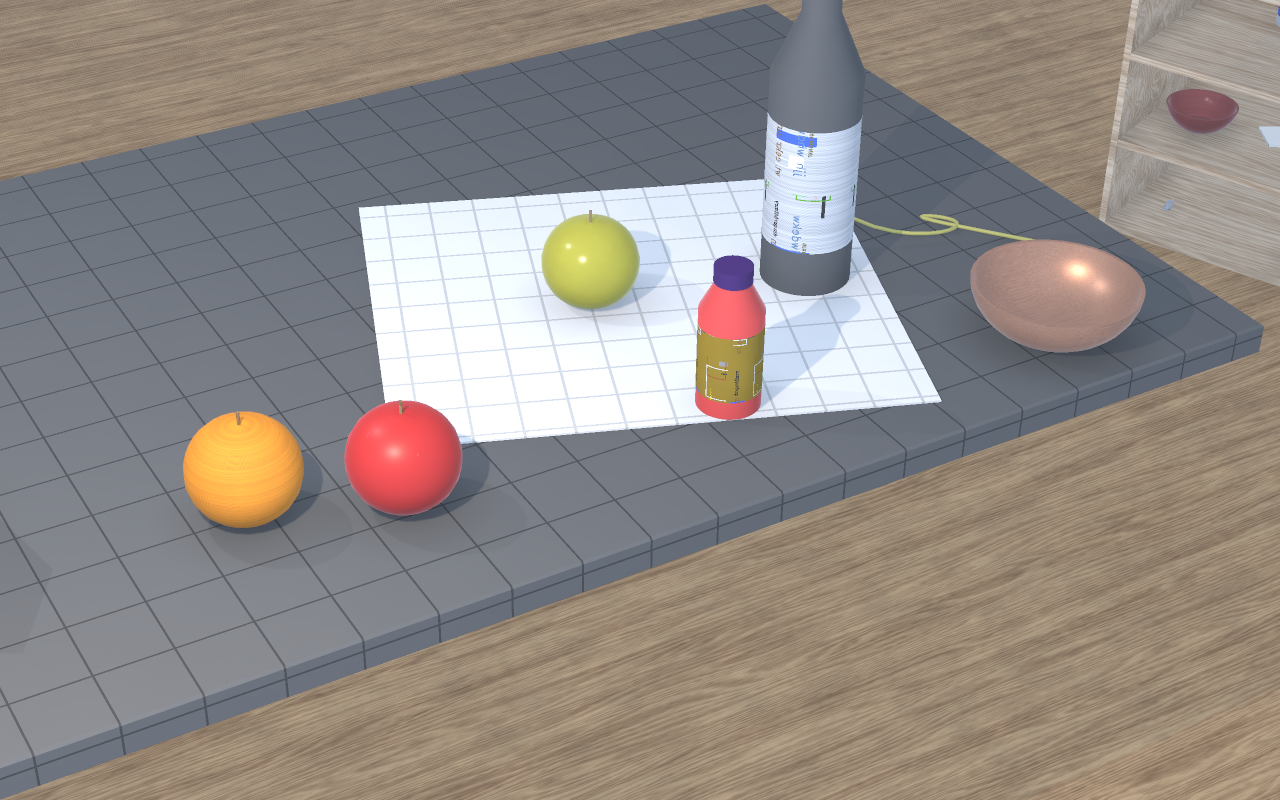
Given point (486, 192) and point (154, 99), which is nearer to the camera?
point (486, 192)

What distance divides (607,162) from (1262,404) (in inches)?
52.42

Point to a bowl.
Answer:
(1056, 294)

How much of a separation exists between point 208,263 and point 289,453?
38.4 centimetres

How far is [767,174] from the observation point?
175.6 centimetres

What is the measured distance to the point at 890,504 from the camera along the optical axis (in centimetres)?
275.2

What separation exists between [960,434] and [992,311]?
12.0cm

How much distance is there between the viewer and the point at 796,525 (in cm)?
271.3

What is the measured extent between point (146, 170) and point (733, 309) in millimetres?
653

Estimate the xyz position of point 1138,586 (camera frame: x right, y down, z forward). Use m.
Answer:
(0.606, 0.227, 2.620)

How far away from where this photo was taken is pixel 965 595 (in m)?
2.60

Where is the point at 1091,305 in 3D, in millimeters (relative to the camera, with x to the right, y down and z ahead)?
(370, -78, 1768)

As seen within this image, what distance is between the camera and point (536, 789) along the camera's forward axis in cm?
231.6

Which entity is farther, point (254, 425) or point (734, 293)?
point (734, 293)

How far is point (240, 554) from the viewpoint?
149.3 cm

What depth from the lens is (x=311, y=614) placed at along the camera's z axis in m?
1.44

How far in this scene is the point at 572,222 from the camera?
68.47 inches

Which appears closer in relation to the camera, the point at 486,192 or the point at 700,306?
the point at 700,306
